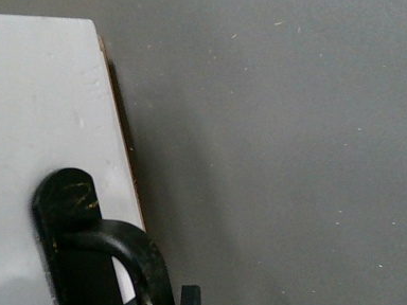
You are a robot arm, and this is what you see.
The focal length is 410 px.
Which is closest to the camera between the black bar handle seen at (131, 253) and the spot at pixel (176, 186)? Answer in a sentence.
The black bar handle seen at (131, 253) is closer.
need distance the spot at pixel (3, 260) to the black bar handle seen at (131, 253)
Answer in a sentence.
The distance is about 4.2 cm.
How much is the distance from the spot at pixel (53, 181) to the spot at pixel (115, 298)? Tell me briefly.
About 5.6 cm apart.
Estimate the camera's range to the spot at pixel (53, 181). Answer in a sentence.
The spot at pixel (53, 181) sits about 14.9 cm away.
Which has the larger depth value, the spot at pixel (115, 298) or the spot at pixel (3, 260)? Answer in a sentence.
That's the spot at pixel (115, 298).
